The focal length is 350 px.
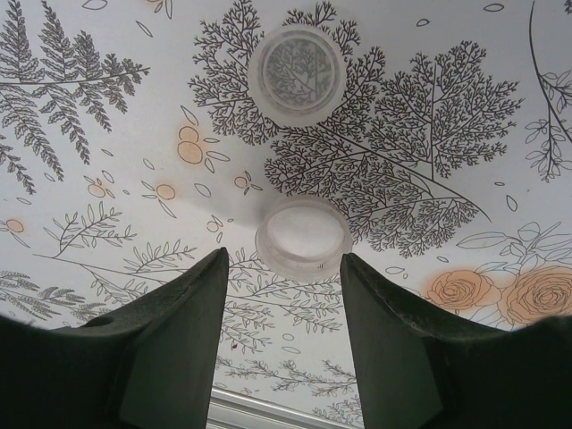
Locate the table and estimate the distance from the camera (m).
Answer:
(465, 134), 0.132 m

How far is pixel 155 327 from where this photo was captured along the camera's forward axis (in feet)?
0.228

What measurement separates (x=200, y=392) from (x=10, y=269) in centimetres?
16.3

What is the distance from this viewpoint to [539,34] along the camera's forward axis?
0.113m

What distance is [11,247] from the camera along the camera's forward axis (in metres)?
0.188

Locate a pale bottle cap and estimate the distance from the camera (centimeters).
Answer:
(301, 235), 16.4 centimeters

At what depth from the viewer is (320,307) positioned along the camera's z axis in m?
0.187

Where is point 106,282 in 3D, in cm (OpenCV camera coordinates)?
(-10.1, 3.9, 19.4)

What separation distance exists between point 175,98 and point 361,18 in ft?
0.243

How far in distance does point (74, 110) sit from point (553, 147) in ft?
0.620

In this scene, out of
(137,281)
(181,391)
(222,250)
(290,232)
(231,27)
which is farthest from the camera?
(137,281)

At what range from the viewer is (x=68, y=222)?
0.174 metres

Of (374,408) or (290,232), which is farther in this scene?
(290,232)

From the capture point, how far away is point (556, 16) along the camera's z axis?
110 mm

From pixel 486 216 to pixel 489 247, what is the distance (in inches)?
0.66

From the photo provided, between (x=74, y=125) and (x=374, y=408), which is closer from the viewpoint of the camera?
(x=374, y=408)

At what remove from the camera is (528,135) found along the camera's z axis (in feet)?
0.425

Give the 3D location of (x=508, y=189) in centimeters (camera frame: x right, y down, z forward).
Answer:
(9.0, -0.9, 14.1)

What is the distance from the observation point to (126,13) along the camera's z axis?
0.122 metres
